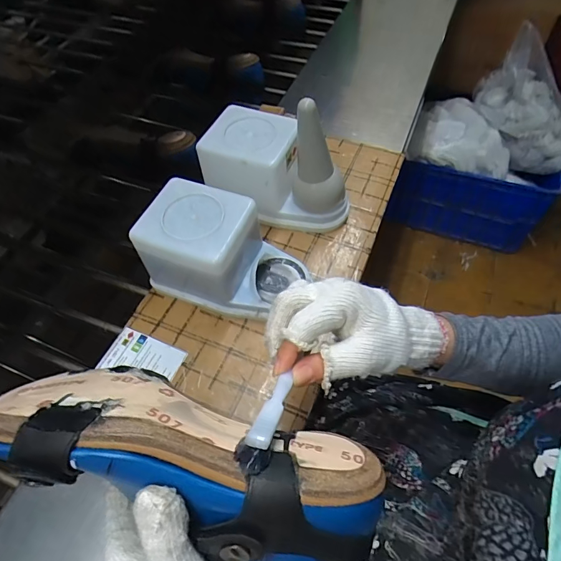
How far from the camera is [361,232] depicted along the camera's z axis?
522mm

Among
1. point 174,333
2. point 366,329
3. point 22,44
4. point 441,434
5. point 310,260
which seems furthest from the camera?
point 22,44

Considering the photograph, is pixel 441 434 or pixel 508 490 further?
pixel 441 434

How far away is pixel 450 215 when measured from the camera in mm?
1463

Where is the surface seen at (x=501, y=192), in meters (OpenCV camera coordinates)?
(0.741, -0.296, 1.303)

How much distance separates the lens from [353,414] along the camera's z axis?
1.469 feet

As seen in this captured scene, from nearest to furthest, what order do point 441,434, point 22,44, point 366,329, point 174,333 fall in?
1. point 366,329
2. point 441,434
3. point 174,333
4. point 22,44

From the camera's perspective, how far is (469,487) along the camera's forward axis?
0.780ft

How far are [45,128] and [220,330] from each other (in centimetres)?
73.7

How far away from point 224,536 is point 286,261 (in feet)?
0.998

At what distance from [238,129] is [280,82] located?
0.427 m

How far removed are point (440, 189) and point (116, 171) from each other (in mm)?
1083

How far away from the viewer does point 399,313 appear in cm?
30.2

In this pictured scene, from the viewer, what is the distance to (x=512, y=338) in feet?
1.122

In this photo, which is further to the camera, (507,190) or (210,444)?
(507,190)

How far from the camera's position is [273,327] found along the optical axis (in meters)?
0.293

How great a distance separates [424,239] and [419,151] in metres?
0.399

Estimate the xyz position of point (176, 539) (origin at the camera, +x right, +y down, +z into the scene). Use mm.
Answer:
(-53, 132, 198)

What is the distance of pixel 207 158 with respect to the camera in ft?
1.575

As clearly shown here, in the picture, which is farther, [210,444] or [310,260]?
[310,260]

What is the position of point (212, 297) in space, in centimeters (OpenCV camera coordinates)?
(-7.9, 2.0, 44.7)

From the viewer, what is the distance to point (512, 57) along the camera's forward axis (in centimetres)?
114.1

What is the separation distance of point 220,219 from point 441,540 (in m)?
0.342
